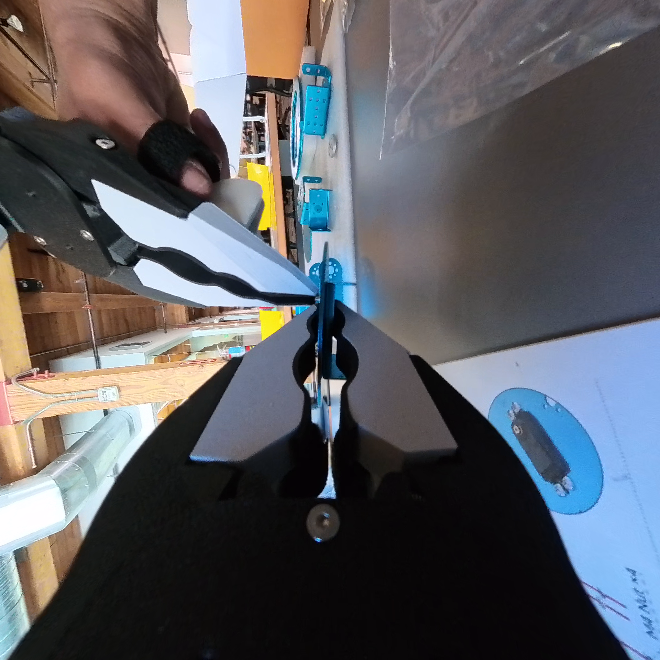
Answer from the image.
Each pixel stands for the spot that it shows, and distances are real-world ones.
The vector from the spot at pixel (616, 144) to the spot at pixel (58, 68) has a length of 23.1 cm.
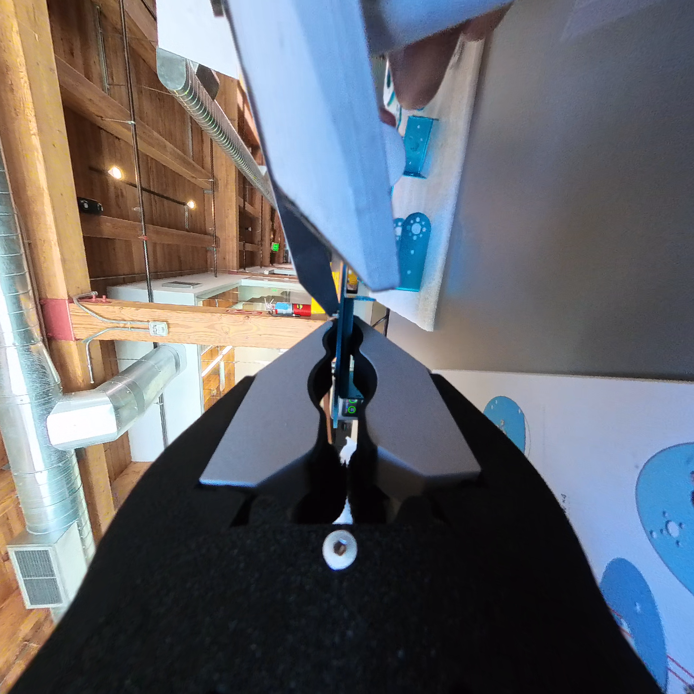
The vector from the spot at pixel (445, 234) to the spot at pixel (31, 460) has a length of 322.5 cm.
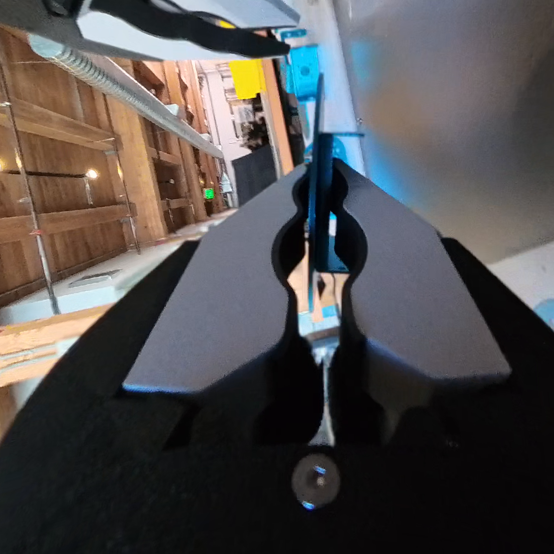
The vector from the spot at pixel (384, 31) to the spot at pixel (382, 168) has a length of 7.9 cm.
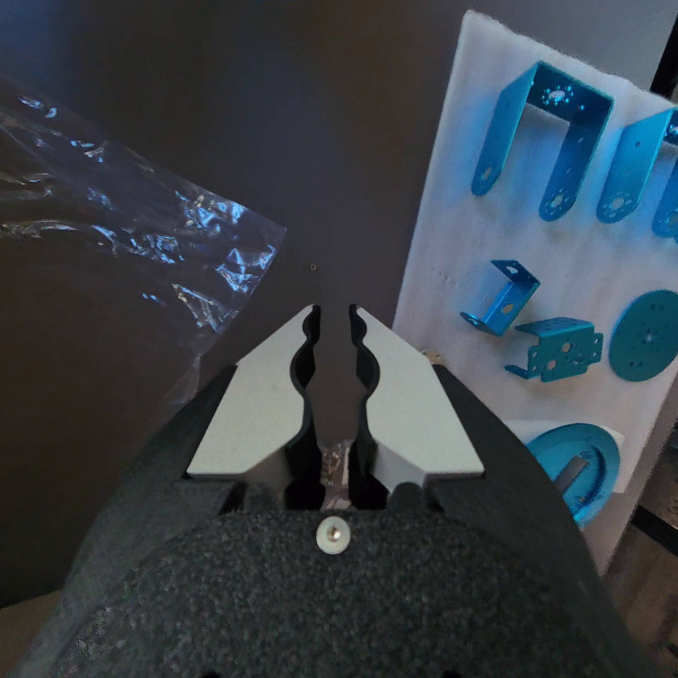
The vector from the spot at pixel (400, 100) to the spot at pixel (603, 319) has a length of 22.5 cm.
